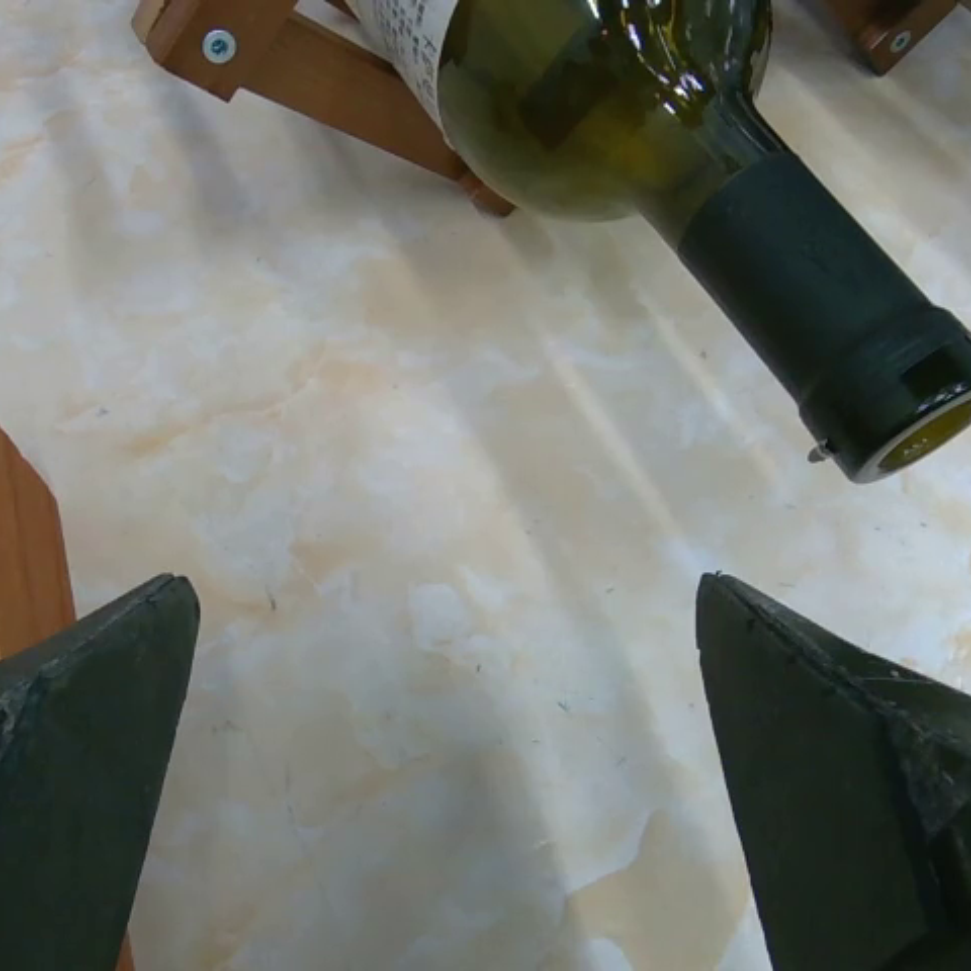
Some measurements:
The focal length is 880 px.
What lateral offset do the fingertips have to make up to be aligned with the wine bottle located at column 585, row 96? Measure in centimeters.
Right 2.8 cm
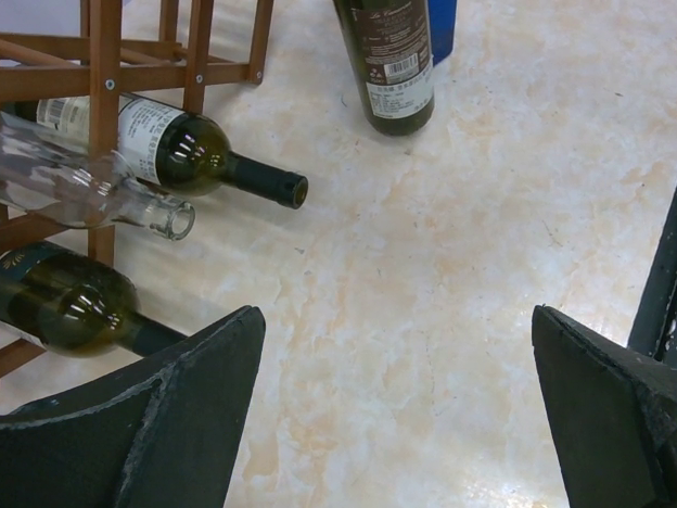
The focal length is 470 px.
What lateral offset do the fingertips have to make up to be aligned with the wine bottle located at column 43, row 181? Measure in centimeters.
Left 24.4 cm
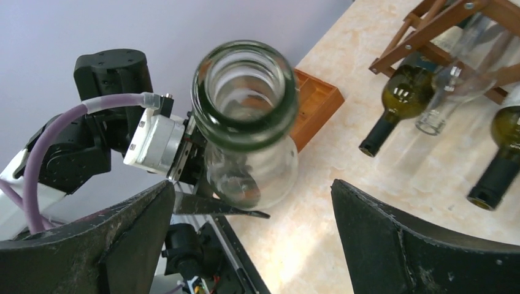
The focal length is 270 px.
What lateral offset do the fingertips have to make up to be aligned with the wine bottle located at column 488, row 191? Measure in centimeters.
Right 26.4 cm
